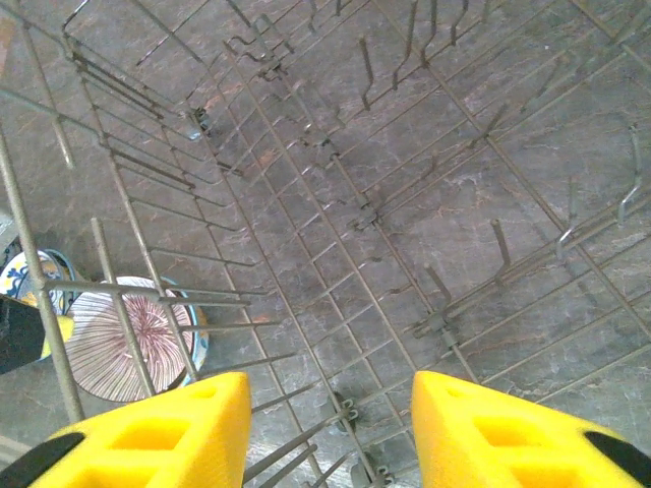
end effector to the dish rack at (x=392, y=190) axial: 279mm
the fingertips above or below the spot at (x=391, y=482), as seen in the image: above
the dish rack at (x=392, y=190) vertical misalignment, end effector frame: 46mm down
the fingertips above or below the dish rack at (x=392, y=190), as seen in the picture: below
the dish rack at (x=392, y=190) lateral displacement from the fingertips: 57mm to the right
